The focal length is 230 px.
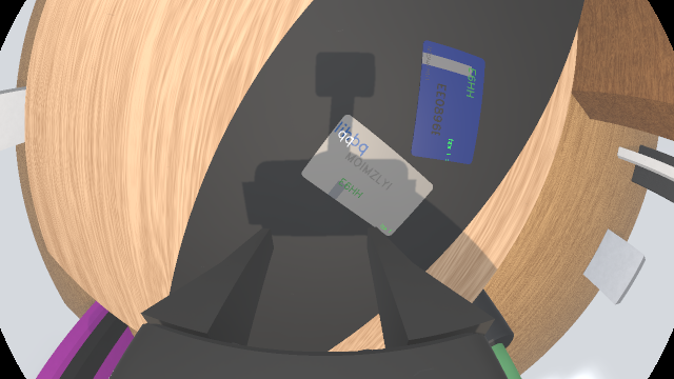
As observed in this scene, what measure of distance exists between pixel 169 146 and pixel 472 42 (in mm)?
256

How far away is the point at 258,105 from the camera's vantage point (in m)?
0.143

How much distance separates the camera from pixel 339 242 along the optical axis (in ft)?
0.587

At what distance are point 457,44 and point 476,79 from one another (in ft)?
0.098

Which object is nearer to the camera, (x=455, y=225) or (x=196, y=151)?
(x=196, y=151)

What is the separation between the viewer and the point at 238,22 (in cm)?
12.1

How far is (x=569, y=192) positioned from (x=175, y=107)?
6.097ft

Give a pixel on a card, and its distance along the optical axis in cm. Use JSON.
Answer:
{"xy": [367, 176], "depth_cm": 16.0}

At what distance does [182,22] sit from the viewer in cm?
11.6

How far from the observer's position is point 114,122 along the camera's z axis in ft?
0.456

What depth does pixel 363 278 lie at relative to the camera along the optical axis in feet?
0.631

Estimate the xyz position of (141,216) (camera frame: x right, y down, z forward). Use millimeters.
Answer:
(-202, 28, 172)

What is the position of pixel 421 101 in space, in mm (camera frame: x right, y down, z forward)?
(59, -61, 142)

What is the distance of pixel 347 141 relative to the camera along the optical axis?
152mm

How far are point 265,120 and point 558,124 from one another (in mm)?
273

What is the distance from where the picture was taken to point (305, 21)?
0.124 m

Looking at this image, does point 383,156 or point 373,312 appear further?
point 373,312

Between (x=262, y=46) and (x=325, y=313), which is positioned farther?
(x=325, y=313)
